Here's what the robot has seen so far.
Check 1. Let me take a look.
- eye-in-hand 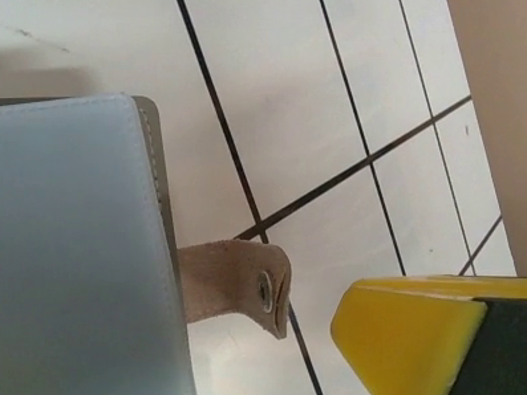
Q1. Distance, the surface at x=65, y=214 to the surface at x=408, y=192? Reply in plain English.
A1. Straight line: 0.236 metres.

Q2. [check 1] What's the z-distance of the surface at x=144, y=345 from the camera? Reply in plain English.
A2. The depth is 0.109 metres.

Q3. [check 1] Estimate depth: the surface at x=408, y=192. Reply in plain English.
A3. Looks like 0.306 metres.

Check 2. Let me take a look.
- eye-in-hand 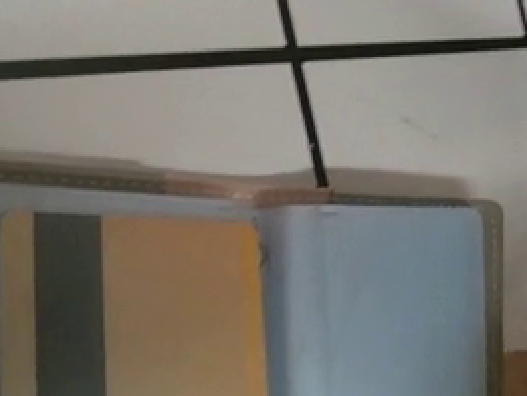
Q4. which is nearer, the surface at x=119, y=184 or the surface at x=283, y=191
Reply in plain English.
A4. Closer: the surface at x=119, y=184

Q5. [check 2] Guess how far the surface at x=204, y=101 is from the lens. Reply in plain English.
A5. 0.177 metres or so.

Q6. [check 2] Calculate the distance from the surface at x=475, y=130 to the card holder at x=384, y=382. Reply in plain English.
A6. Straight line: 0.087 metres.

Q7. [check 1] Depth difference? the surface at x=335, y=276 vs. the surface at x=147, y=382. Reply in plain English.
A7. by 0.124 metres

